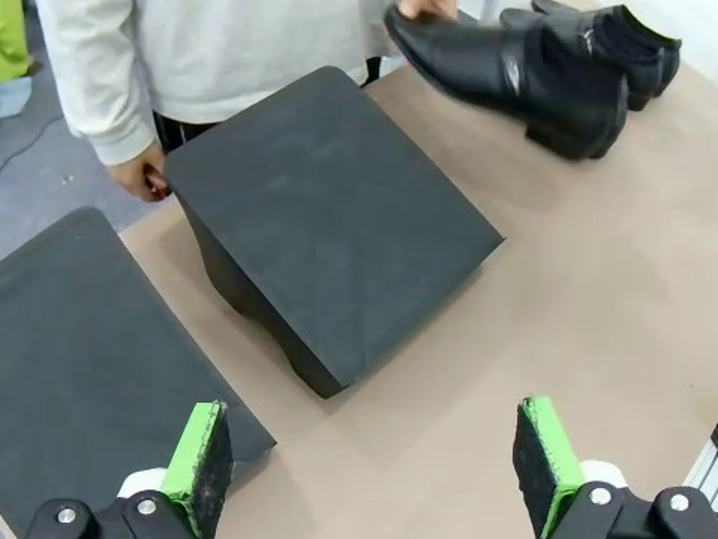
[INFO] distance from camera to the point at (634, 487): 44.2 cm
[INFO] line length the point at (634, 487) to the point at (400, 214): 34.6 cm
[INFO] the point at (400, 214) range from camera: 48.8 cm
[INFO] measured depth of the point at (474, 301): 53.6 cm
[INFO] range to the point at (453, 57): 52.4 cm
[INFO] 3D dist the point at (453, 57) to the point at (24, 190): 173.9 cm
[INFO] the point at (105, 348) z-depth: 37.8 cm
